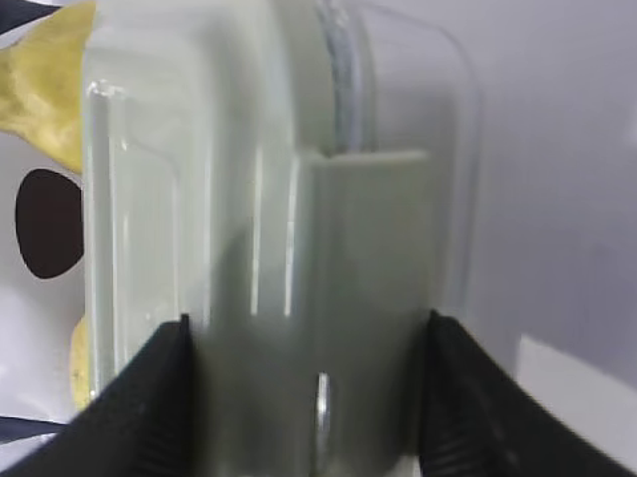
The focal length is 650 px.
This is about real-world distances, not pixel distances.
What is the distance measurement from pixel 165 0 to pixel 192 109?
2.5cm

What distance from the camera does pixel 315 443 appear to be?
0.310 ft

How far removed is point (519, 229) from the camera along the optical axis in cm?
13.9

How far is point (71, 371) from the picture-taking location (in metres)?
0.320

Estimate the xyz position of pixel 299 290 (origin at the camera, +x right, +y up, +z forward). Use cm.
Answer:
(-0.3, -0.7, 9.0)

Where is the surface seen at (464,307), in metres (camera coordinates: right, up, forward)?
(0.034, -0.016, 0.154)

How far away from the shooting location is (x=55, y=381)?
33.7 centimetres

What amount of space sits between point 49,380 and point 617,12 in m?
0.311

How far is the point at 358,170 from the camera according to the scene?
0.286 ft

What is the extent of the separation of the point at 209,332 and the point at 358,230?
0.030 m

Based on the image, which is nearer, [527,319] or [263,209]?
[263,209]

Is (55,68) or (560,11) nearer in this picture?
(560,11)

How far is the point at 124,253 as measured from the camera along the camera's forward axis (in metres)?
0.137

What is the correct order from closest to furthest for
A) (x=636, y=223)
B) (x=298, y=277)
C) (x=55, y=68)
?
(x=298, y=277) < (x=636, y=223) < (x=55, y=68)

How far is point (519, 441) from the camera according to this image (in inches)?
3.08

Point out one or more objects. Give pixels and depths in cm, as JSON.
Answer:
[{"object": "lunch box", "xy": [257, 191], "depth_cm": 9.3}]

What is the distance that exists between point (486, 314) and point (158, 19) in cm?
9.3

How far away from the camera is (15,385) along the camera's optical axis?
334mm
